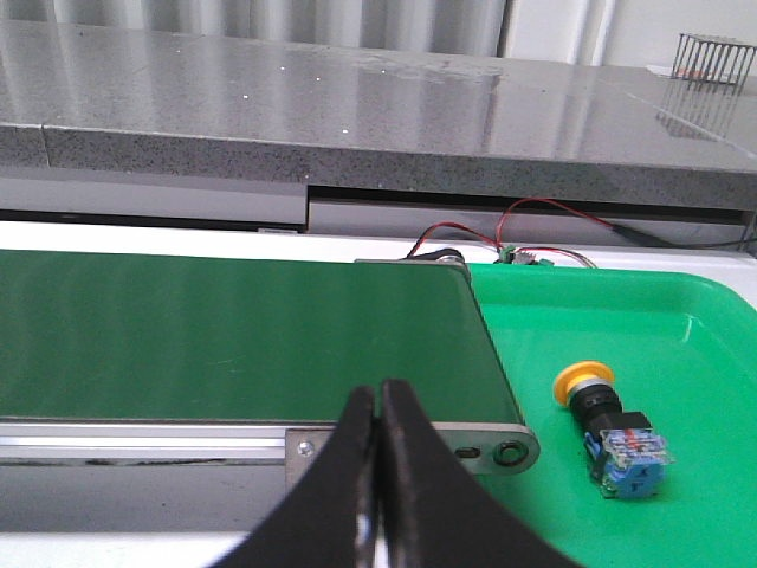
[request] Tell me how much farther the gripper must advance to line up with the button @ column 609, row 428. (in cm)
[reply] 17.3 centimeters
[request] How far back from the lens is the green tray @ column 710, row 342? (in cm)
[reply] 44.9 centimeters
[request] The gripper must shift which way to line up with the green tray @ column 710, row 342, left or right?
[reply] Right
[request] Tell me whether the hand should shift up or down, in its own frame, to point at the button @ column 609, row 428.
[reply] Down
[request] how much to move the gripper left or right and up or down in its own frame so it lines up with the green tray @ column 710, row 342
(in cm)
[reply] Right: 25.1 centimeters; down: 13.8 centimeters
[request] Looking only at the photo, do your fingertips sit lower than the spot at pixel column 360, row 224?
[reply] Yes
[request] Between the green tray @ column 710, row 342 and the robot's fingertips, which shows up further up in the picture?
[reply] The green tray @ column 710, row 342
